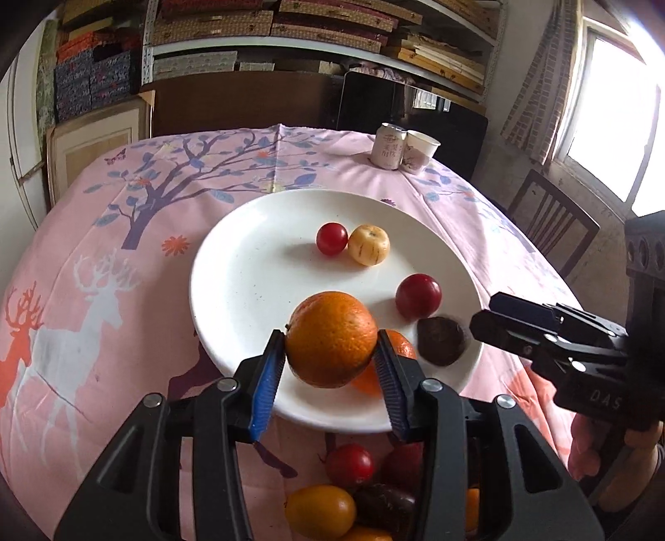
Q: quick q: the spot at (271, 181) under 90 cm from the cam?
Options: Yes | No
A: Yes
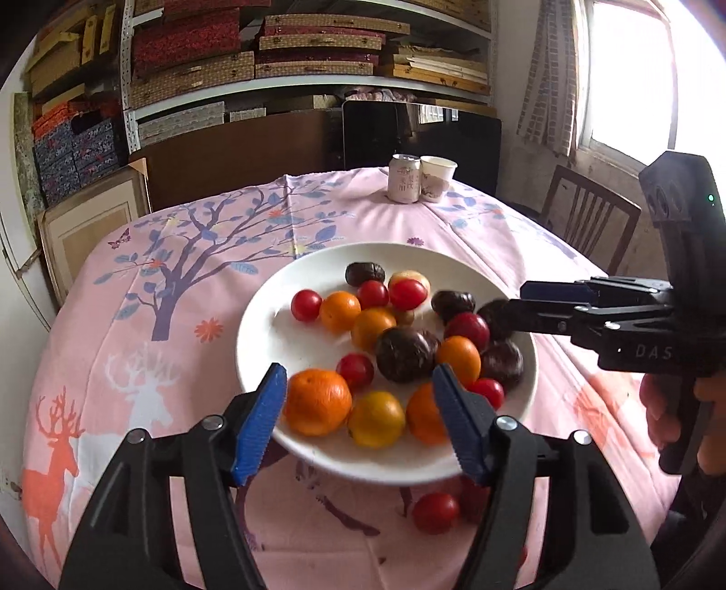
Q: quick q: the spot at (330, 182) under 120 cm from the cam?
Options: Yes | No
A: Yes
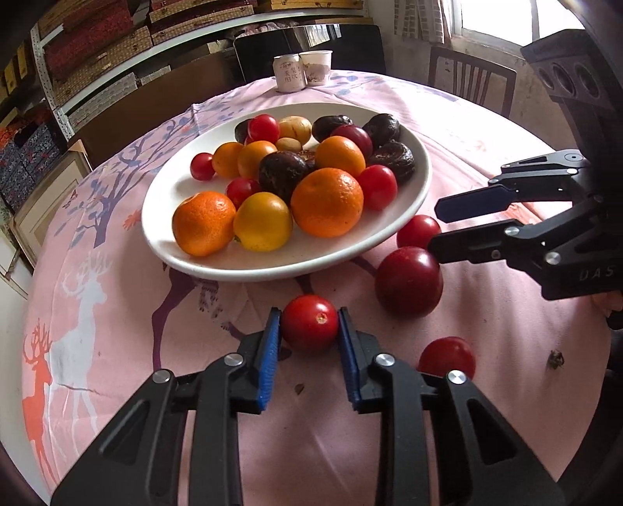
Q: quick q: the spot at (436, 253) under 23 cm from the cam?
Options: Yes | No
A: Yes
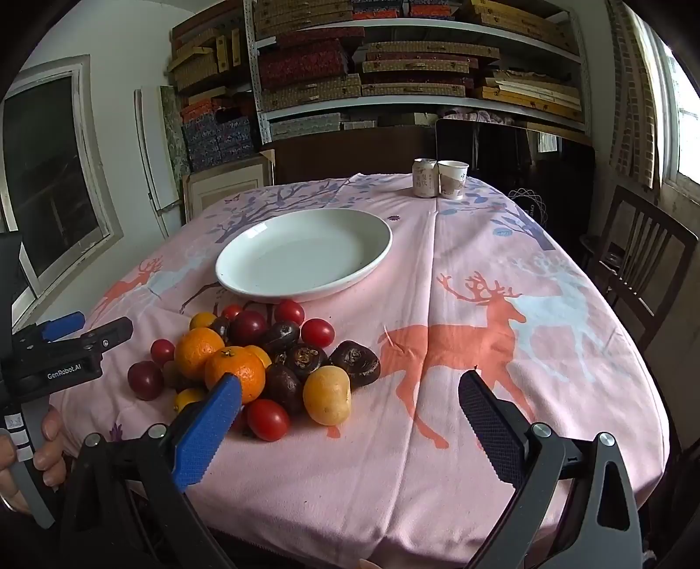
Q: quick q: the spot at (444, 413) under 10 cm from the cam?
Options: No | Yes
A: No
